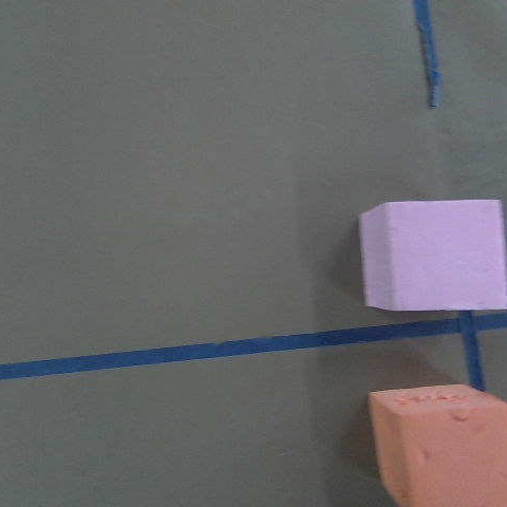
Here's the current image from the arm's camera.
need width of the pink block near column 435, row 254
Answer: Approx. 0.081 m
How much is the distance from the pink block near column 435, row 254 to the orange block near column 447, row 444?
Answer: Approx. 0.101 m
